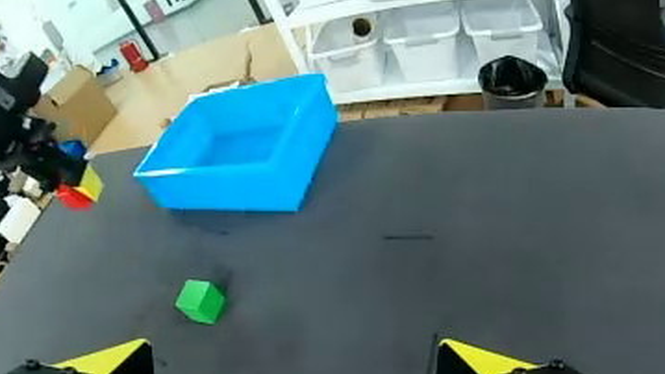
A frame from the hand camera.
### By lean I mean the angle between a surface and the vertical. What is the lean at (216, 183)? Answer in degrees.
0

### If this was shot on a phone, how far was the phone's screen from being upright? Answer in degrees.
41

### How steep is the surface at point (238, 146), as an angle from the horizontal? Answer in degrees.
4

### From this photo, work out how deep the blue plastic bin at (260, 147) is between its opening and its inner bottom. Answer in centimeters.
7

